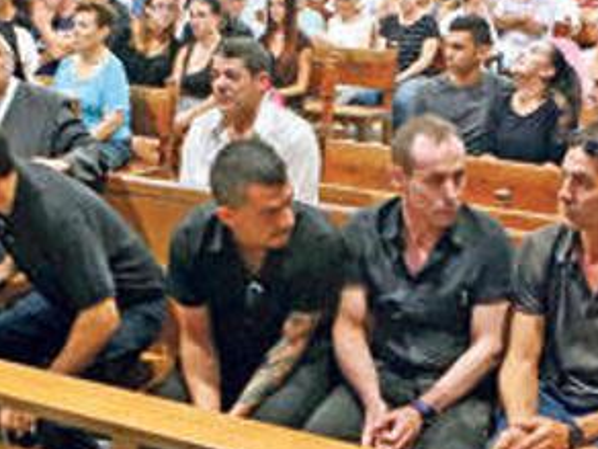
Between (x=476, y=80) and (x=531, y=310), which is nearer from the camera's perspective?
(x=531, y=310)

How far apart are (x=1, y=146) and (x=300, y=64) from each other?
660cm

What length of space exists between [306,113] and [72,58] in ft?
14.4

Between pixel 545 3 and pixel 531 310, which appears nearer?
pixel 531 310

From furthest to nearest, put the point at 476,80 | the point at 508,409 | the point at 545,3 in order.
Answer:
the point at 545,3
the point at 476,80
the point at 508,409

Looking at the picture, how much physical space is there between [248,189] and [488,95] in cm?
310

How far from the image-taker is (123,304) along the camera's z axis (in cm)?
474

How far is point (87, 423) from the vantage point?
373 cm

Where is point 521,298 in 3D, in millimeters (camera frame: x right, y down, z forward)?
(612, 203, 4378)

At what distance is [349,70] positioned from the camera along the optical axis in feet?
39.3

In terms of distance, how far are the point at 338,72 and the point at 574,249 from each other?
24.6 feet

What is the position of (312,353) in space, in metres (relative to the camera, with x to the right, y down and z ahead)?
(0.04, 0.37, 4.55)

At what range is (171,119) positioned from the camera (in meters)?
8.50

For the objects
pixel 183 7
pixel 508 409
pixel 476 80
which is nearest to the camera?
pixel 508 409

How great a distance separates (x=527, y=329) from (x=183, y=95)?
16.3 ft

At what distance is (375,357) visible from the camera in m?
4.66

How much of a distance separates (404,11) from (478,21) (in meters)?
5.34

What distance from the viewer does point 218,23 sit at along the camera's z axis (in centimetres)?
911

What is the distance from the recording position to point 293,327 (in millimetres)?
4475

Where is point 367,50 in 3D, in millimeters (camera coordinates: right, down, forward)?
(530, -1338, 12371)

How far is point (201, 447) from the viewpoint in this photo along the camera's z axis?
11.5 ft

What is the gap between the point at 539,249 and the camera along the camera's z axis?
4.40 meters
